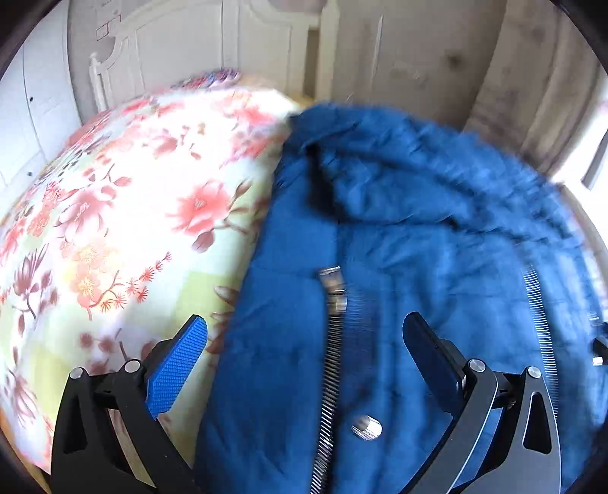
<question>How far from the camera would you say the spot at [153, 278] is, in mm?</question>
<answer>Approx. 149mm</answer>
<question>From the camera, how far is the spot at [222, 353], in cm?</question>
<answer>Approx. 10.7cm</answer>
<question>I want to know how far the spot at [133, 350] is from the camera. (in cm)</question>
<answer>Approx. 11.2cm</answer>
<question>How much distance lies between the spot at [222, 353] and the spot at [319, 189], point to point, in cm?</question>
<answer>Approx. 14.3cm</answer>
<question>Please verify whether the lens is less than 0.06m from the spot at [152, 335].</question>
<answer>No</answer>
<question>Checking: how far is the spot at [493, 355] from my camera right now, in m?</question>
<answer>Approx. 0.098m</answer>
